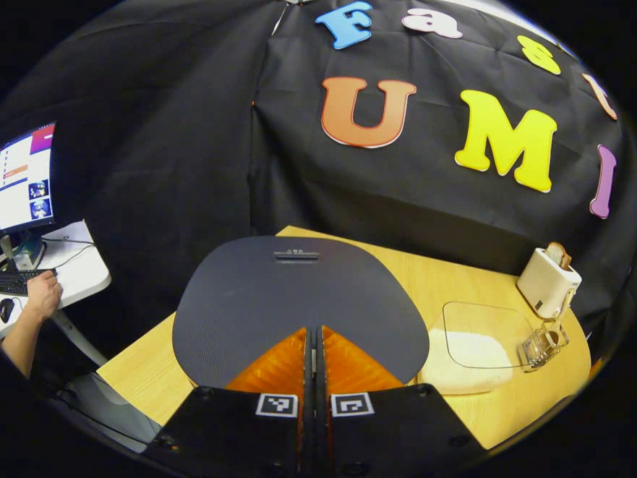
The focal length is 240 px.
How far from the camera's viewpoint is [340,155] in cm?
60.5

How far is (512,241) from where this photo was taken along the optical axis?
495mm

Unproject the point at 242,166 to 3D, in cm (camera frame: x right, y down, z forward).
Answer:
(-26.3, -28.3, 72.8)

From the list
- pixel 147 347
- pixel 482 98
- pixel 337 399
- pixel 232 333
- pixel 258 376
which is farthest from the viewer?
pixel 482 98

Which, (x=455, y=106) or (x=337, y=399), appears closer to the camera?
(x=337, y=399)

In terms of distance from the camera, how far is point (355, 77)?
1.707 feet

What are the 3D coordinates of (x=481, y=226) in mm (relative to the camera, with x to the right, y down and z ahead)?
(457, -37, 524)

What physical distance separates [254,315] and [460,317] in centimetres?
44.4

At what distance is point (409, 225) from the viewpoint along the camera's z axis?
610mm

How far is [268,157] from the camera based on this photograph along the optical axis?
704 millimetres

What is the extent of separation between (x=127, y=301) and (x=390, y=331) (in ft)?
3.358

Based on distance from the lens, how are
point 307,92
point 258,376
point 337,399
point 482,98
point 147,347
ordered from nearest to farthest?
point 337,399, point 258,376, point 147,347, point 482,98, point 307,92

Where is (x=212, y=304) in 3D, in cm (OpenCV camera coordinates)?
(-7.8, 5.5, 15.2)

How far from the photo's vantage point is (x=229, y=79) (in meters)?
0.557

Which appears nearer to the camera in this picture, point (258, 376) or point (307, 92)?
point (258, 376)

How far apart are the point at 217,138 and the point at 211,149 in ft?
0.151

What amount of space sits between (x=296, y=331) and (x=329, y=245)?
0.126 meters

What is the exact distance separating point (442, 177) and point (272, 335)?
0.586 metres

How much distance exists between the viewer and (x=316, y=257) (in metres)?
0.226

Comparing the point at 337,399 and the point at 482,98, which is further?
the point at 482,98

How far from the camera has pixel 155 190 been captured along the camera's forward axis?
607 mm

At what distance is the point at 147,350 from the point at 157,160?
63.9 cm

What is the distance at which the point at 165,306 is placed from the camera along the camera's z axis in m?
0.790
